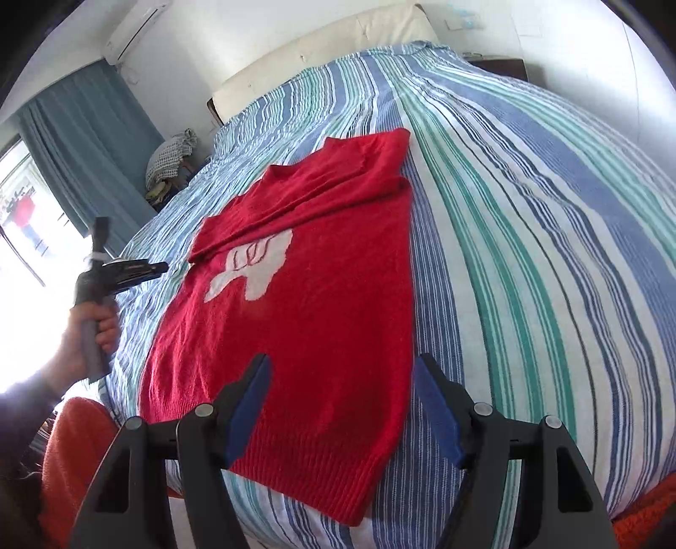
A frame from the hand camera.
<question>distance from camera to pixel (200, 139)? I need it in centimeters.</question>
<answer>181.9 cm</answer>
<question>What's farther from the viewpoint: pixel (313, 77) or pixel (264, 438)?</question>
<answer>Pixel (313, 77)</answer>
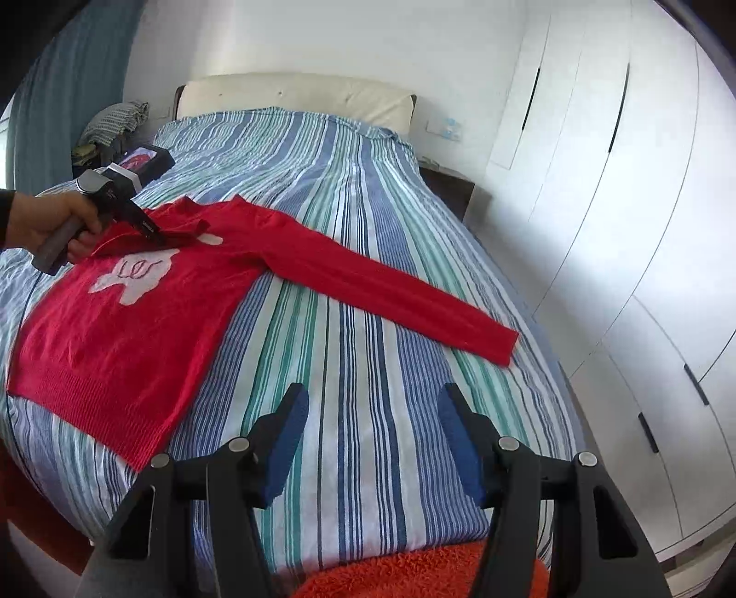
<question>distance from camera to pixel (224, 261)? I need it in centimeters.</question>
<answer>33.9 cm</answer>
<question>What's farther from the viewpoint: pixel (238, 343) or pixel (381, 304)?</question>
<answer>Pixel (381, 304)</answer>
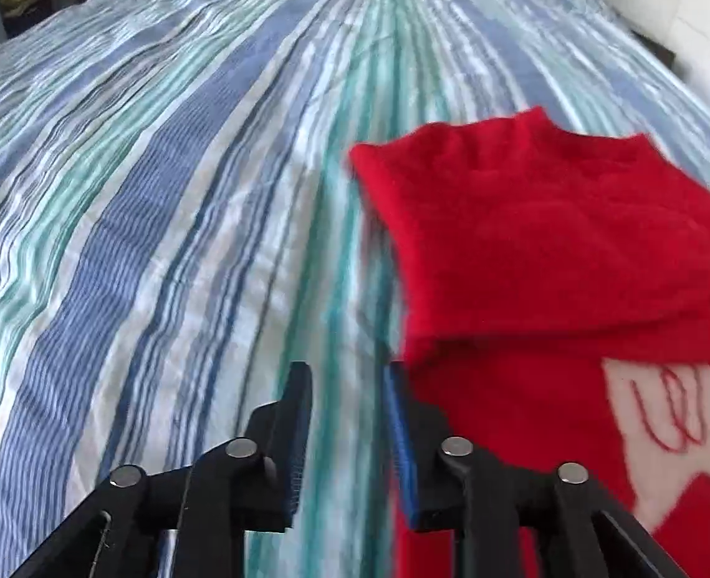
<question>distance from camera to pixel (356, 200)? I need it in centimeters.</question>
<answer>22.4 cm</answer>
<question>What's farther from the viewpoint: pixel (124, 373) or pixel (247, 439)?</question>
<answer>Pixel (124, 373)</answer>
